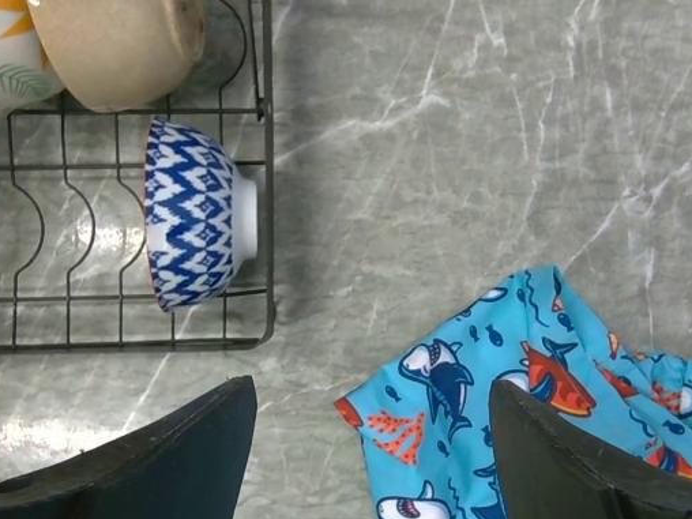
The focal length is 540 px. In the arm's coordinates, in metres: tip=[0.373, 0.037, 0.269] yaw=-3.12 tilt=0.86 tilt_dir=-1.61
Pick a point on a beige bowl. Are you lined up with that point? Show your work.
Beige bowl: at (121, 53)
Going straight down, the gripper lands at: (358, 340)
Gap right in the image: about -0.134 m
Gap up in the image: about 0.166 m
Image right, in the arm's axes = (cos(yaw), sin(yaw)) = (cos(-3.12), sin(-3.12)) = (-1.000, -0.022)
Image up, in the arm's axes = (-sin(yaw), cos(yaw)) = (0.022, -1.000)
Move = gap right * image right + gap up * image up = -0.134 * (-1.000, -0.022) + 0.166 * (0.022, -1.000) = (0.138, -0.163) m
Goal = tip + move = (0.373, 0.037) + (0.138, -0.163) = (0.511, -0.126) m
Distance to move = sqrt(0.138^2 + (-0.163)^2) = 0.214 m
Lined up (within 0.02 m)? 0.214 >= 0.02, so no
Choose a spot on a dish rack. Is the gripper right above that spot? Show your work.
Dish rack: at (45, 273)
Going straight down, the gripper lands at: (358, 340)
Gap right in the image: about -0.225 m
Gap up in the image: about 0.049 m
Image right, in the arm's axes = (cos(yaw), sin(yaw)) = (cos(-3.12), sin(-3.12)) = (-1.000, -0.022)
Image up, in the arm's axes = (-sin(yaw), cos(yaw)) = (0.022, -1.000)
Move = gap right * image right + gap up * image up = -0.225 * (-1.000, -0.022) + 0.049 * (0.022, -1.000) = (0.226, -0.044) m
Goal = tip + move = (0.373, 0.037) + (0.226, -0.044) = (0.599, -0.007) m
Distance to move = sqrt(0.226^2 + (-0.044)^2) = 0.230 m
Lined up (within 0.02 m)? 0.230 >= 0.02, so no
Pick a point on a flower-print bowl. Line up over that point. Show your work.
Flower-print bowl: at (200, 203)
Going straight down, the gripper lands at: (358, 340)
Gap right in the image: about -0.086 m
Gap up in the image: about 0.079 m
Image right, in the arm's axes = (cos(yaw), sin(yaw)) = (cos(-3.12), sin(-3.12)) = (-1.000, -0.022)
Image up, in the arm's axes = (-sin(yaw), cos(yaw)) = (0.022, -1.000)
Move = gap right * image right + gap up * image up = -0.086 * (-1.000, -0.022) + 0.079 * (0.022, -1.000) = (0.088, -0.077) m
Goal = tip + move = (0.373, 0.037) + (0.088, -0.077) = (0.461, -0.040) m
Distance to move = sqrt(0.088^2 + (-0.077)^2) = 0.117 m
Lined up before the move (within 0.02 m)? 0.117 >= 0.02, so no
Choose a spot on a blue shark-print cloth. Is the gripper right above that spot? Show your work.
Blue shark-print cloth: at (672, 409)
Going straight down, the gripper lands at: (358, 340)
Gap right in the image: about 0.226 m
Gap up in the image: about -0.048 m
Image right, in the arm's axes = (cos(yaw), sin(yaw)) = (cos(-3.12), sin(-3.12)) = (-1.000, -0.022)
Image up, in the arm's axes = (-sin(yaw), cos(yaw)) = (0.022, -1.000)
Move = gap right * image right + gap up * image up = 0.226 * (-1.000, -0.022) + (-0.048) * (0.022, -1.000) = (-0.227, 0.043) m
Goal = tip + move = (0.373, 0.037) + (-0.227, 0.043) = (0.146, 0.080) m
Distance to move = sqrt((-0.227)^2 + 0.043^2) = 0.231 m
Lined up (within 0.02 m)? 0.231 >= 0.02, so no
